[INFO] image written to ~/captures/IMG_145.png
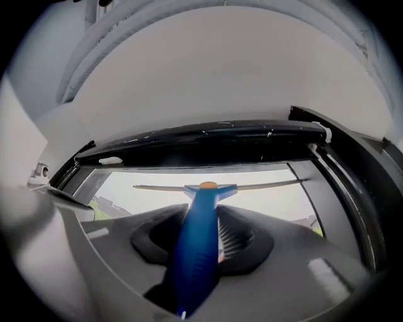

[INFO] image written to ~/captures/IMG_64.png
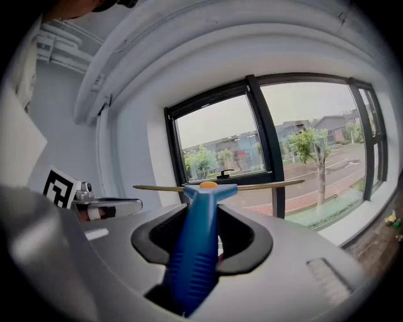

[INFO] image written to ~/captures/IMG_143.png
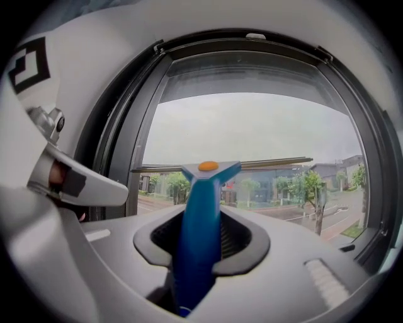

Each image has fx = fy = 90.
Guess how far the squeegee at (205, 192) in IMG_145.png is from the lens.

108 mm.

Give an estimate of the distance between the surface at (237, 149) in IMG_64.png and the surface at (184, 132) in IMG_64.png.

I get 571 mm.

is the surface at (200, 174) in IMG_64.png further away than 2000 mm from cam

No

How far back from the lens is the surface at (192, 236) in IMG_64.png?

I'd estimate 63 mm.

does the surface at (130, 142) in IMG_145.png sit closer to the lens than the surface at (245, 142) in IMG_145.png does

No

